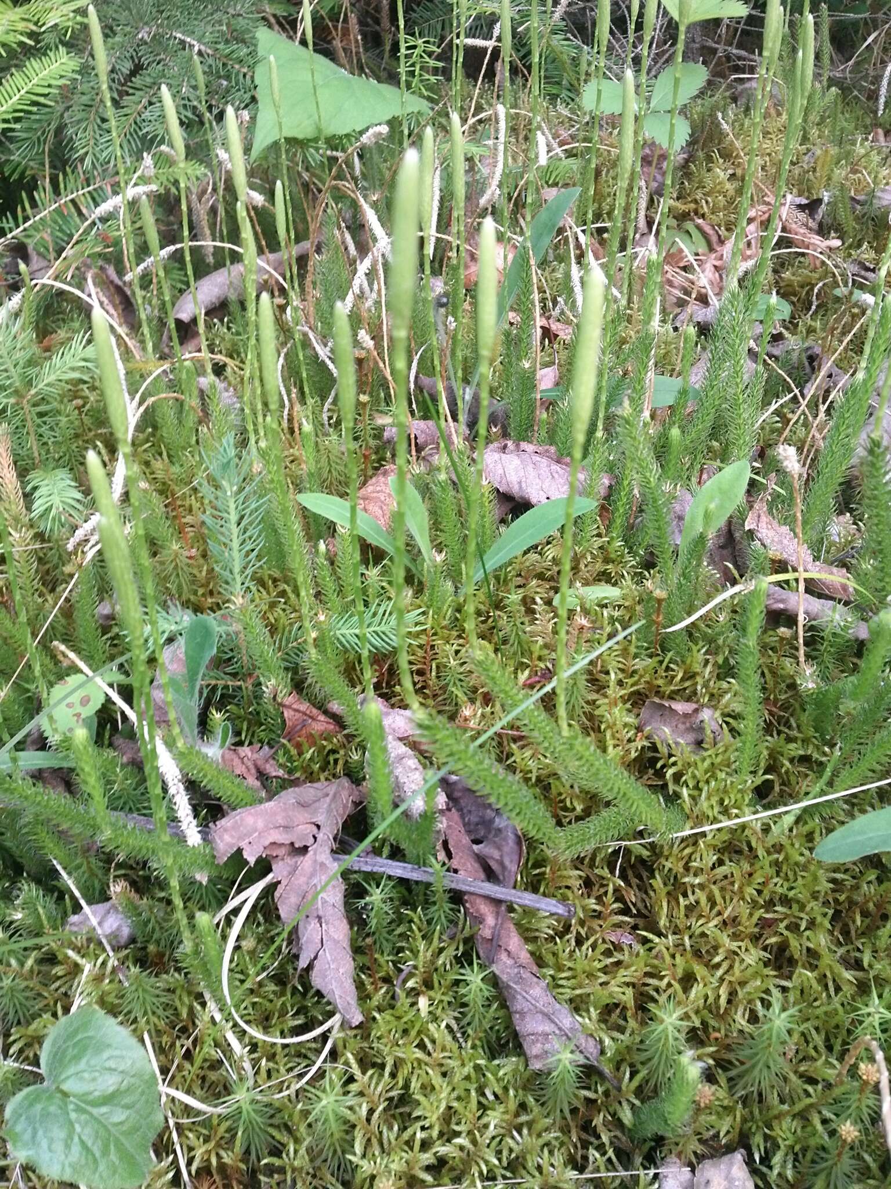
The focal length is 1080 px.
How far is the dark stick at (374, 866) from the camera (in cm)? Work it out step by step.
Opposite edges: (116, 813), (574, 909)
Physical size ≈ 14.7 cm
Size in pixels = sqrt((574 - 116)^2 + (909 - 813)^2) = 468 px
Distance = focal length * physical size / size in pixels = 1080 * 14.7 / 468 = 33.9 cm
